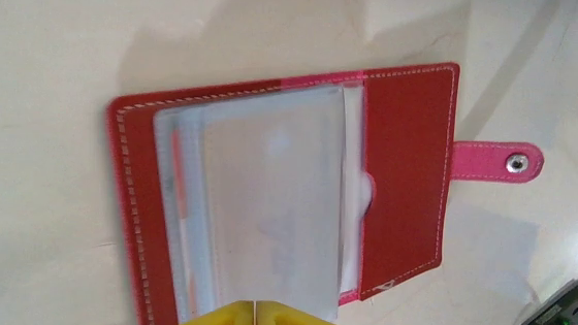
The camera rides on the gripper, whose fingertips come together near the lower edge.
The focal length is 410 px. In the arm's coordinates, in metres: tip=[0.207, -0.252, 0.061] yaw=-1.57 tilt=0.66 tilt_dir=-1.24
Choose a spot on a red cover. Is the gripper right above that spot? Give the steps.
Red cover: pixel (411, 99)
Spot straight below the gripper: (183, 264)
Offset right in the picture ≈ 0.112 m
Offset up in the picture ≈ 0.043 m
Picture right, in the arm's axes = (cos(yaw), sin(yaw)) = (cos(-1.57), sin(-1.57)) = (0.001, -1.000)
Picture up, in the arm's axes = (-sin(yaw), cos(yaw)) = (1.000, 0.001)
Move = offset right × picture right + offset up × picture up = 0.112 × (0.001, -1.000) + 0.043 × (1.000, 0.001) = (0.043, -0.112) m
Goal = tip + move = (0.207, -0.252) + (0.043, -0.112) = (0.250, -0.364) m
Length of the move = √(0.043² + (-0.112)²) = 0.120 m
Lined up (within 0.02 m)? 0.120 ≥ 0.02, so no
